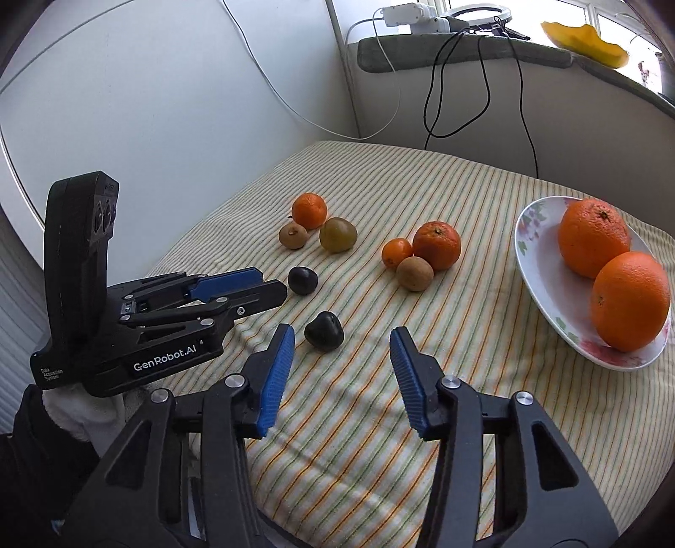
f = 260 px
**If a pan meant to centre the white plate seen at <536, 269> went the wrong way, which edge of the view would the white plate seen at <536, 269> drift toward, right or left?**
Right.

**If arms enter from the left and right edges of the photo and the nearer arm always does the grasp, should the right arm take the white plate seen at <536, 269>?**
Yes.

